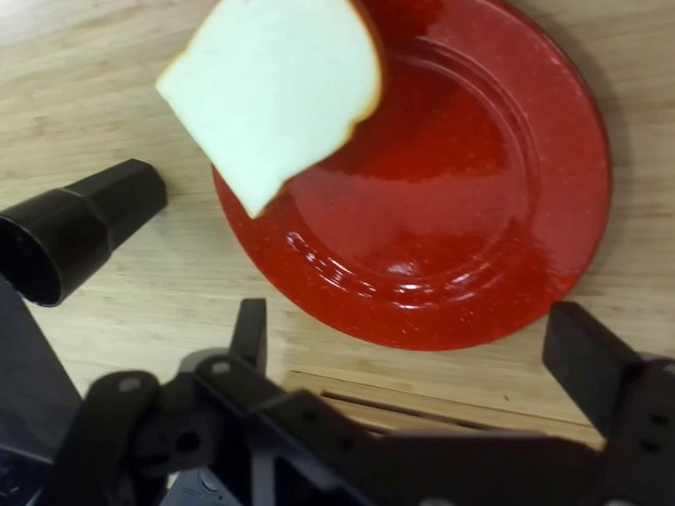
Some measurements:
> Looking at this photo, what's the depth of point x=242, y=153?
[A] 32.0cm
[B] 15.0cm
[A] 32.0cm
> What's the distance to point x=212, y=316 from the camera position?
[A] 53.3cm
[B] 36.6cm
[A] 53.3cm
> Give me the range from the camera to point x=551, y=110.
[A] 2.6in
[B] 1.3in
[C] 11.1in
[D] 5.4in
[C] 11.1in
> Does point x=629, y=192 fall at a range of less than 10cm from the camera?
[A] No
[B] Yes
[A] No
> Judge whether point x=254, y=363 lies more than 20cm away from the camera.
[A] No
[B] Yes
[A] No
